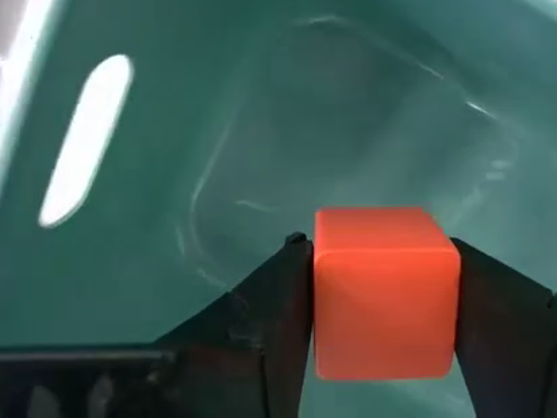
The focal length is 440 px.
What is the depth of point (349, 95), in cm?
15.5
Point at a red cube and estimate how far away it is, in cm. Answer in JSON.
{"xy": [385, 290], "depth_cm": 8.8}
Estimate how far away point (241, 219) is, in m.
0.172
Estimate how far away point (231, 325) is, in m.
0.063
